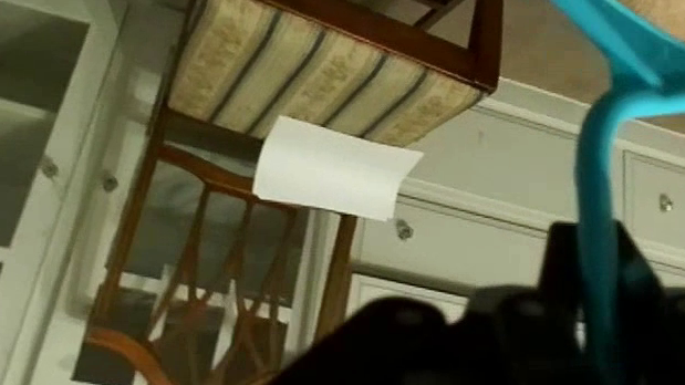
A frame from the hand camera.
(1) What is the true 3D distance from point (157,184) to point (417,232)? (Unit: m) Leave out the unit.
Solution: 0.54
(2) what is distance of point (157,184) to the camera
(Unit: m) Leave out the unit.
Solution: 1.60
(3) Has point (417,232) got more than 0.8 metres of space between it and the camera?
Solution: Yep
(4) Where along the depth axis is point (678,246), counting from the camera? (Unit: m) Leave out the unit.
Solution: 1.92
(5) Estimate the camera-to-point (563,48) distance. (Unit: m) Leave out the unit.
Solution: 1.79
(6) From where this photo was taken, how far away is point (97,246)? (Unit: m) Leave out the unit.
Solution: 1.57
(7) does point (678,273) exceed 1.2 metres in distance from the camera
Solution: Yep
